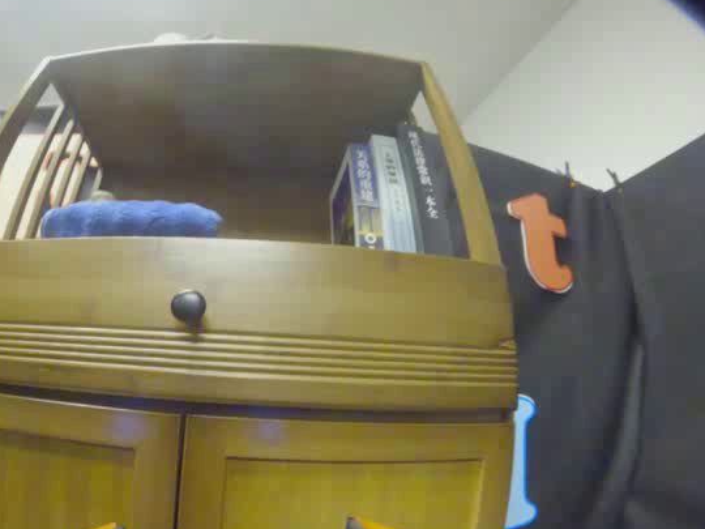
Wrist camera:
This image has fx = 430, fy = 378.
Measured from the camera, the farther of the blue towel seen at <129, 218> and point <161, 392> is the blue towel seen at <129, 218>.
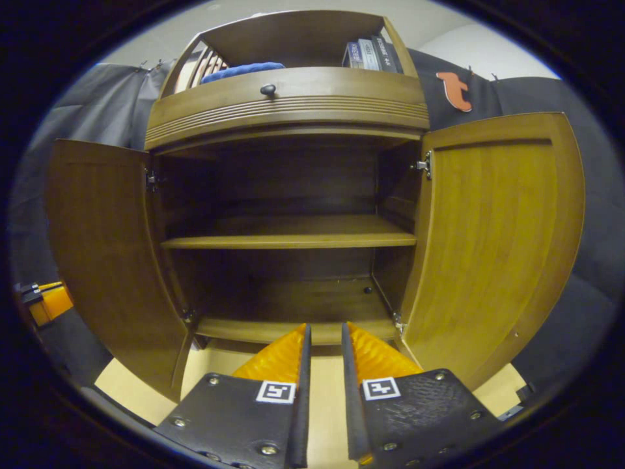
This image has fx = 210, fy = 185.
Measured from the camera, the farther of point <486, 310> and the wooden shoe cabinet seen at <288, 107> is the wooden shoe cabinet seen at <288, 107>.
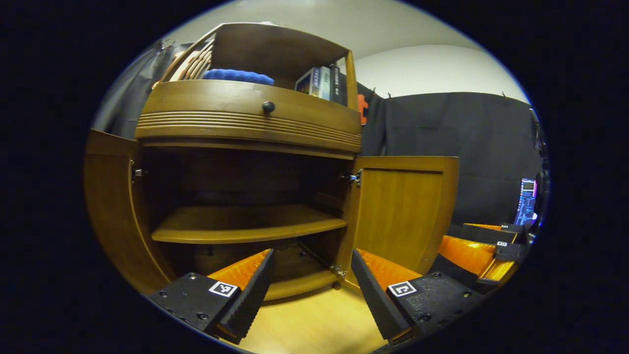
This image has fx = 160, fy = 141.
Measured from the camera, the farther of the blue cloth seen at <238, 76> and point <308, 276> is point <308, 276>.
